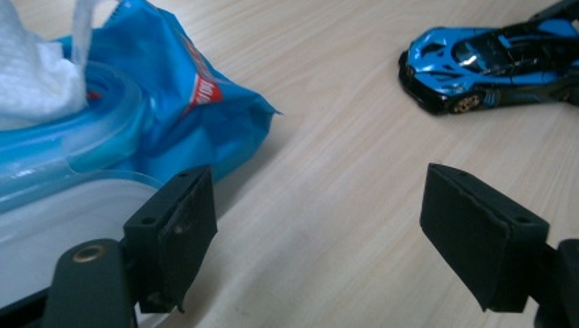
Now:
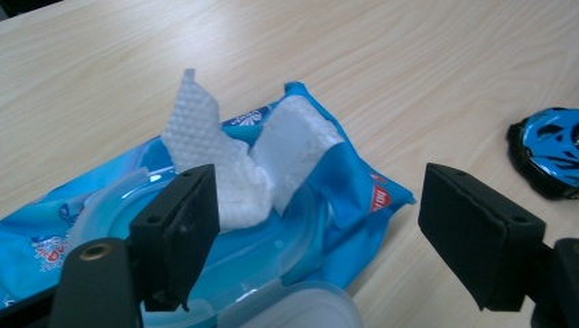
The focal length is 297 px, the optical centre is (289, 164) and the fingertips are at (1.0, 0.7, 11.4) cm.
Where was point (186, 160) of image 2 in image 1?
out of view
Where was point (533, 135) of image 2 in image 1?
[417, 55]
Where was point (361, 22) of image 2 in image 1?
out of view
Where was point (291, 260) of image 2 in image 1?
[86, 145]
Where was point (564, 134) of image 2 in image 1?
[445, 51]
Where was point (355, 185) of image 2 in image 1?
[178, 76]
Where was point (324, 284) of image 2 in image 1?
[136, 176]
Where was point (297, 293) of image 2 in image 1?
[97, 181]
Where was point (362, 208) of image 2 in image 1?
[182, 98]
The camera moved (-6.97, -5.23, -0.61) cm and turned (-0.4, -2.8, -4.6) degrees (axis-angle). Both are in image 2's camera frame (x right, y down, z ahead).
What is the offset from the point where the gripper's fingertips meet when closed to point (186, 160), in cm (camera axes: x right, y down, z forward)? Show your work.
Match in image 1: out of view, so can't triangulate
Depth ≈ 12.4 cm
Right of the camera = (x − centre x) × depth / focal length = (186 − 289) × 12.4 / 297 = -4.3 cm
Down from the camera = (y − centre y) × depth / focal length = (160 − 164) × 12.4 / 297 = -0.2 cm
Offset = (right, down, depth) − fingertips = (-4.3, -0.2, 12.4) − (1.0, 0.7, 11.4) = (-5.3, -0.9, 1.0) cm
Between the fingers? no
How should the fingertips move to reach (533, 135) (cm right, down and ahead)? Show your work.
Match in image 1: (417, 55)
Lens distortion: small
Without the rotation = (417, 55) rotated by (0.4, 2.8, 4.6) degrees = (444, 62)
Parallax in x = 444 − 533 = -89 px
Pixels from centre = 444 − 289 = 155 px
Depth = (focal length × move right − pixels from centre × move ahead) / parallax = (297 × (-6.97) − 155 × (-0.61)) / (-89) = (-2070.09 − (-94.55)) / (-89) = -1975.54 / (-89) = 22.2 cm
Right of the camera ≈ 18.4 cm
Down from the camera ≈ -2.1 cm
Offset = (right, down, depth) − fingertips = (18.4, -2.1, 22.2) − (1.0, 0.7, 11.4) = (17.4, -2.8, 10.8) cm
Between the fingers? no
